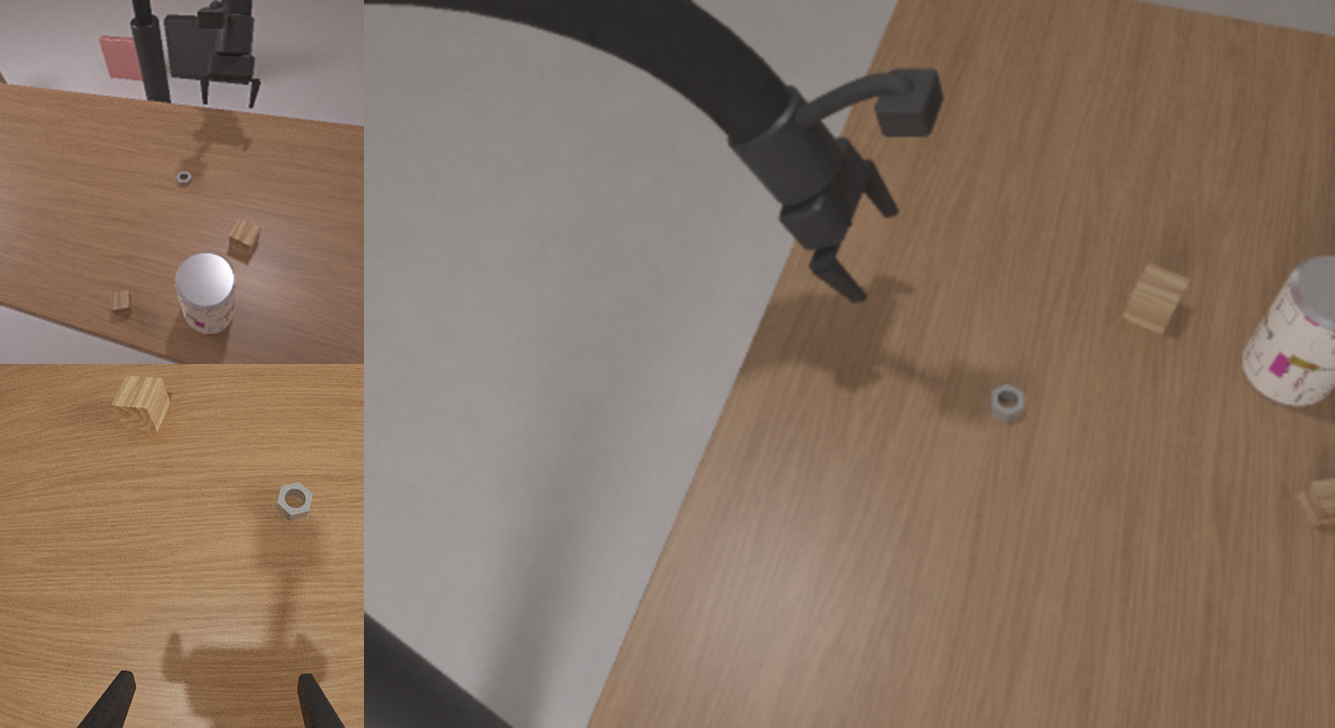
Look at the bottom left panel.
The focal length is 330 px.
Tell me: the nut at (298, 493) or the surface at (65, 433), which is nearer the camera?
That's the nut at (298, 493).
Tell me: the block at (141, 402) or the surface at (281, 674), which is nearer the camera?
That's the surface at (281, 674).
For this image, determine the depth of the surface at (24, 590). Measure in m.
It's roughly 0.285 m from the lens.
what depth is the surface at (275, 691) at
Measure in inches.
The surface at (275, 691) sits about 8.6 in away.
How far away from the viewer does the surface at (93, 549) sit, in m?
Around 0.280 m.
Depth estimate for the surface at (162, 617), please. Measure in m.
About 0.252 m.
